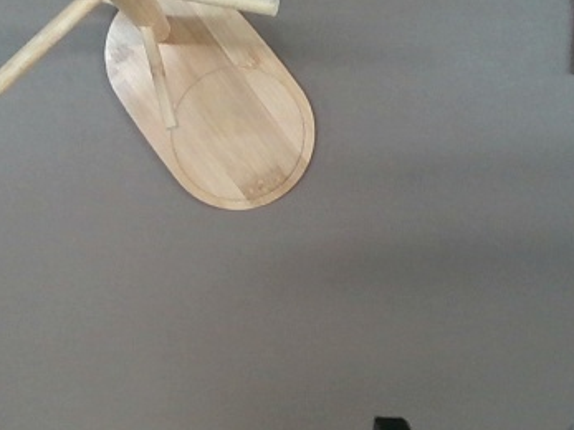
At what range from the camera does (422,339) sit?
63.6 cm

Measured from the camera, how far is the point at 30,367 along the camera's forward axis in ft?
1.959

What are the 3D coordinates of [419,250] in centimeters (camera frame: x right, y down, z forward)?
(12.3, 3.3, 62.1)

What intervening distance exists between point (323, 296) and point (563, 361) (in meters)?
0.247

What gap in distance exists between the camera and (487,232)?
2.055 ft

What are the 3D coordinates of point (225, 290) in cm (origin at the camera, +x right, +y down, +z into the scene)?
(-5.9, 7.1, 60.7)

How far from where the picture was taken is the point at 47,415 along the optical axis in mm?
606

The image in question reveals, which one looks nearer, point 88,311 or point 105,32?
point 105,32

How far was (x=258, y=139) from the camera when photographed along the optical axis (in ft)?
1.899

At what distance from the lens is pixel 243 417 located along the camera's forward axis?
62.8cm

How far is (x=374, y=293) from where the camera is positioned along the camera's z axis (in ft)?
2.045

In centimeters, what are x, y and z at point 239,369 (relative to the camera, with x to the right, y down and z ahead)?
(-4.7, 15.0, 62.0)

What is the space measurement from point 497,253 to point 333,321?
0.168 meters

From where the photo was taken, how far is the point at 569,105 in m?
0.616

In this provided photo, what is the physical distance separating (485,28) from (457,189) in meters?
0.147

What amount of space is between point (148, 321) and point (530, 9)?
0.453 m

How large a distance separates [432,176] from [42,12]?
384mm

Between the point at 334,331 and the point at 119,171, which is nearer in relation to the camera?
the point at 119,171

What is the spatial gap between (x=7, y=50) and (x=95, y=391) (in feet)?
1.083

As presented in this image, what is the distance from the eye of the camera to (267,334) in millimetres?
618

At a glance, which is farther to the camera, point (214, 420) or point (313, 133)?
point (214, 420)
